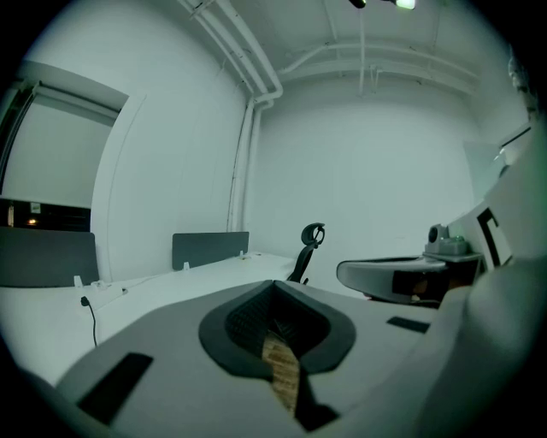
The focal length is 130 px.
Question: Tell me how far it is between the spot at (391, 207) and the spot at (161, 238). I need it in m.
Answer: 2.00 m

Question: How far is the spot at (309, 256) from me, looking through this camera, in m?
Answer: 1.11 m

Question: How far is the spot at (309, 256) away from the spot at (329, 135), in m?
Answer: 1.39 m

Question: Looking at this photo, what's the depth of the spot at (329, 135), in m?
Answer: 1.32 m

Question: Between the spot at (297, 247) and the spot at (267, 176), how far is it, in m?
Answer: 0.90 m

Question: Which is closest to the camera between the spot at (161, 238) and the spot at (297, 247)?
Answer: the spot at (161, 238)

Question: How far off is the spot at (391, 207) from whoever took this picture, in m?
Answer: 1.07 m

